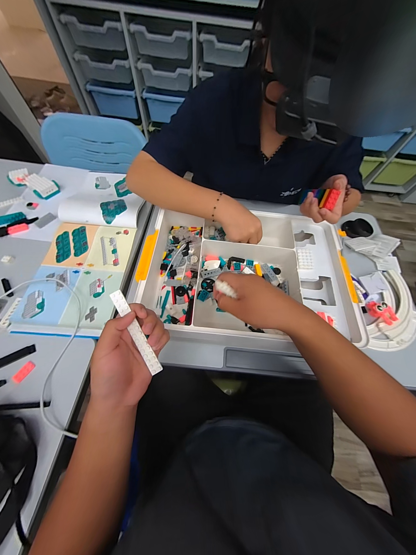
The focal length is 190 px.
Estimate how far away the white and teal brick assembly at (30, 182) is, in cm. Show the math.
Edge pixels: (8, 172), (58, 193)
Actual size ≈ 15.5 cm
Apparent size = √((58 - 8)² + (193 - 172)²) = 54 px
Distance from the camera = focal length × actual size / apparent size = 190 × 15.5 / 54 = 54.5 cm
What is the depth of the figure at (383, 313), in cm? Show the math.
Edge pixels: (368, 302), (396, 321)
Actual size ≈ 7.8 cm
Apparent size = √((396 - 368)² + (321 - 302)²) = 34 px
Distance from the camera = focal length × actual size / apparent size = 190 × 7.8 / 34 = 43.6 cm
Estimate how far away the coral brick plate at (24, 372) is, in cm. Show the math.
Edge pixels: (13, 382), (33, 362)
Actual size ≈ 5.1 cm
Apparent size = √((33 - 13)² + (382 - 362)²) = 28 px
Distance from the camera = focal length × actual size / apparent size = 190 × 5.1 / 28 = 34.6 cm
